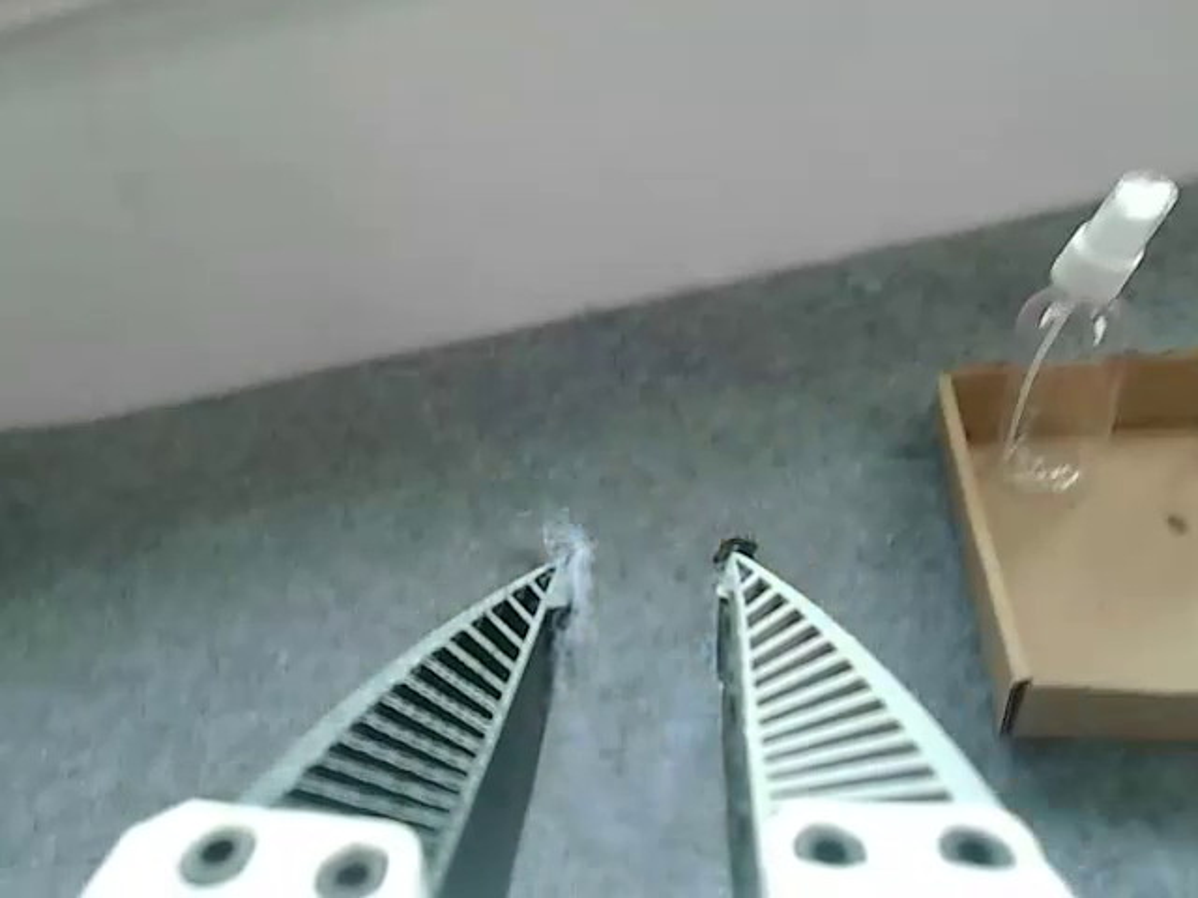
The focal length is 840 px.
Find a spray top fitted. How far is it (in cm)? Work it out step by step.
Pixel: (1099, 257)
Edge pixels: (1092, 219), (1142, 252)
Span in the image = sqrt((1142 - 1092)**2 + (252 - 219)**2) = 60 px
Real span ~ 1.9 cm
Depth = focal length * real span / span in the image = 840 * 1.9 / 60 = 26.6 cm
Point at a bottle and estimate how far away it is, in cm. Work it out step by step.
Pixel: (1062, 384)
Edge pixels: (1020, 313), (1125, 341)
Span in the image = sqrt((1125 - 1020)**2 + (341 - 313)**2) = 109 px
Real span ~ 3.8 cm
Depth = focal length * real span / span in the image = 840 * 3.8 / 109 = 29.3 cm
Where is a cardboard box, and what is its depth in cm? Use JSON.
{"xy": [1082, 579], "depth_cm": 32.7}
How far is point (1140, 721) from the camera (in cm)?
27.3
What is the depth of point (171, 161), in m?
0.435
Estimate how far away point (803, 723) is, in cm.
9.9
